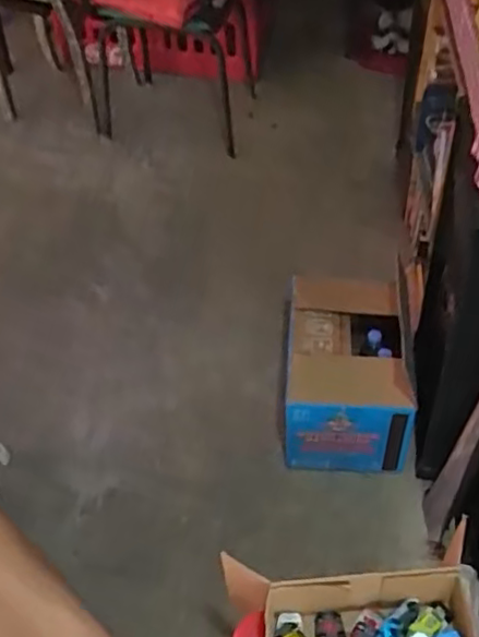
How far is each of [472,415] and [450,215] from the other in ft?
1.386

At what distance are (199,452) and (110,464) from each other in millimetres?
208

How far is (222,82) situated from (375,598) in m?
2.035

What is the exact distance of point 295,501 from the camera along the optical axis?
140.6cm

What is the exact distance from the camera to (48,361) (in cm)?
182.7

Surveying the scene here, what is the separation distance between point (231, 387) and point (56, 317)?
1.812 ft

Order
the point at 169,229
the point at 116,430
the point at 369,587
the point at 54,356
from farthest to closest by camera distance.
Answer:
the point at 169,229, the point at 54,356, the point at 116,430, the point at 369,587

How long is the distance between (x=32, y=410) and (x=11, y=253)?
1.732 ft

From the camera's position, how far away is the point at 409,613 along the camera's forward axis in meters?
0.870

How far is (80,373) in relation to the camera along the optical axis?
1777 mm

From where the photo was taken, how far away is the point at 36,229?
2102 millimetres

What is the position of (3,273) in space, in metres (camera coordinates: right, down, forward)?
(-0.627, -0.107, 2.039)

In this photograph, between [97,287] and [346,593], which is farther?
[97,287]

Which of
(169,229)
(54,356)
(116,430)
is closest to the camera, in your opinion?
(116,430)

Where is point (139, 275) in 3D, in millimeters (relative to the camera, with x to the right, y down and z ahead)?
(-258, -104, 1949)

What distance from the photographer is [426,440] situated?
151.7 centimetres

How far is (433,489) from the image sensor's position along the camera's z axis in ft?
4.567

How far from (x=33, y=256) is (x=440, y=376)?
120.1 cm

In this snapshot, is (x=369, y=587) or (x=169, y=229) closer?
(x=369, y=587)

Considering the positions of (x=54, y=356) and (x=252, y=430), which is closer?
(x=252, y=430)

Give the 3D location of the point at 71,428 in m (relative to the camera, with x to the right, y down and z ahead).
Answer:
(-0.387, 0.270, 1.688)

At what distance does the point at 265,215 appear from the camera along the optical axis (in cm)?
219.3

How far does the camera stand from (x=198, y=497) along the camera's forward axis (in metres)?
1.494
